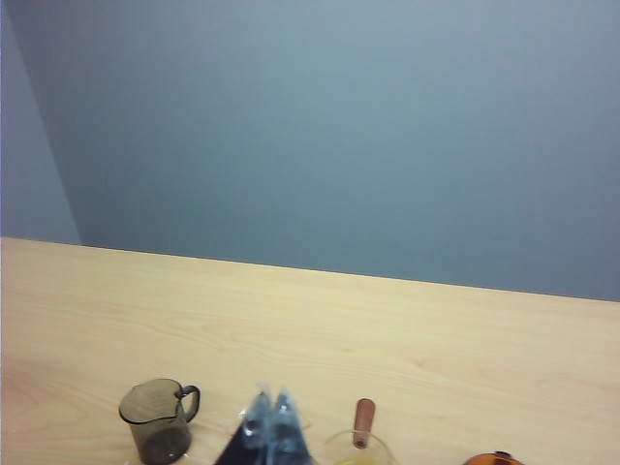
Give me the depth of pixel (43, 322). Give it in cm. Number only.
68.1

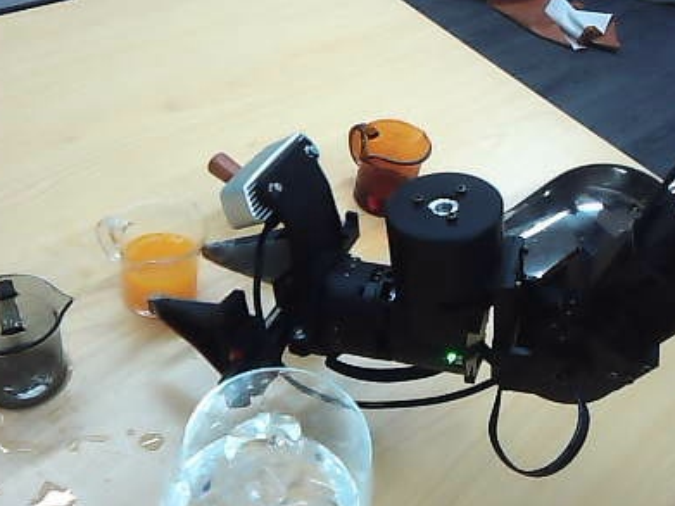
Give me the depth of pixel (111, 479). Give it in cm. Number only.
46.9

